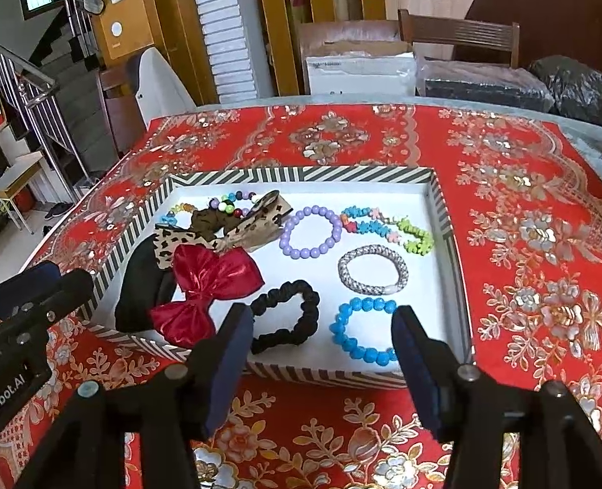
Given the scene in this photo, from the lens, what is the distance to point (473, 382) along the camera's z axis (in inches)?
2.75

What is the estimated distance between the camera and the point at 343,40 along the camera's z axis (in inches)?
33.82

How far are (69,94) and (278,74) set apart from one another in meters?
2.737

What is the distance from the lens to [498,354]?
0.196 metres

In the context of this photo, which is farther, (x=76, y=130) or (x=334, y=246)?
(x=76, y=130)

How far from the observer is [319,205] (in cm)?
34.6

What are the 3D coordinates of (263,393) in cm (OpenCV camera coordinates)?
(-2.9, 11.0, 21.1)

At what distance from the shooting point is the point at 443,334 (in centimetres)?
21.7

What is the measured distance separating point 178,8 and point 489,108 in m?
1.138

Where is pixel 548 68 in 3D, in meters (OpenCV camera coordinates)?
(0.635, -0.451, 0.521)

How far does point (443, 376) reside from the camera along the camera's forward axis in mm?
75

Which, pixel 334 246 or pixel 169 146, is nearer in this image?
pixel 334 246

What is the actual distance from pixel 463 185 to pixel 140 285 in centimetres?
37.2

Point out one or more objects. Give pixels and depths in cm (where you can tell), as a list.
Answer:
- black scrunchie [309, 305]: 25.1 cm
- striped-rim white tray [303, 175]: 35.0 cm
- red bow [205, 284]: 26.6 cm
- blue bead bracelet [368, 305]
- silver bracelet [347, 268]
- purple bracelet [287, 233]

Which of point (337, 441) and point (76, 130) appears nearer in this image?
point (337, 441)

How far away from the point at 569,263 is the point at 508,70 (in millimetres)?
643

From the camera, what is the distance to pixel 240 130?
54.4 cm

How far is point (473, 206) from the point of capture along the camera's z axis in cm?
31.3
